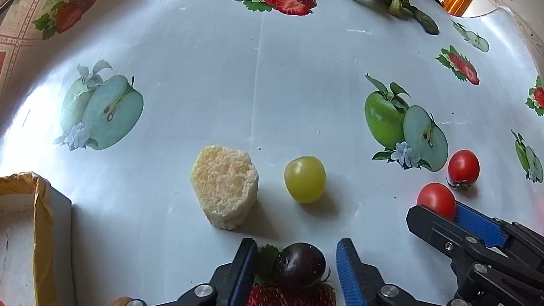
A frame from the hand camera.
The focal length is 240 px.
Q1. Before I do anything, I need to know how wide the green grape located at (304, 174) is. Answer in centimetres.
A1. 2.3 cm

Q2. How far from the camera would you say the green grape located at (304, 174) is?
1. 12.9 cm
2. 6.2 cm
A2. 1. 12.9 cm

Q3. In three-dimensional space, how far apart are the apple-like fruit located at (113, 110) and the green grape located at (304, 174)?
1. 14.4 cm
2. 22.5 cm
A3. 1. 14.4 cm

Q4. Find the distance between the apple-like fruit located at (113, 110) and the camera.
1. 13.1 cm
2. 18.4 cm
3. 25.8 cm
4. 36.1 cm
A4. 1. 13.1 cm

